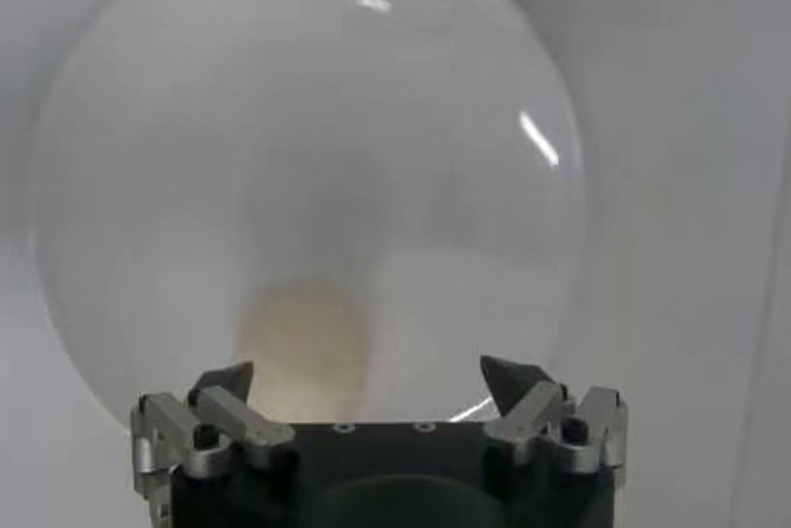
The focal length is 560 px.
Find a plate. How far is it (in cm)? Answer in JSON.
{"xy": [308, 141], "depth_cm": 31.7}
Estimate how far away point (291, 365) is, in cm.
32.9
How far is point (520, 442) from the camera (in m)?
0.151
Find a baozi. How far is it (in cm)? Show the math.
Position in the image: (302, 337)
Endpoints: (238, 354), (367, 354)
Size in pixels = 367 − 238 = 129 px
Actual size ≈ 7.7 cm
Depth = focal length × actual size / size in pixels = 560 × 7.7 / 129 = 33.4 cm
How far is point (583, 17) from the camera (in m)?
0.360
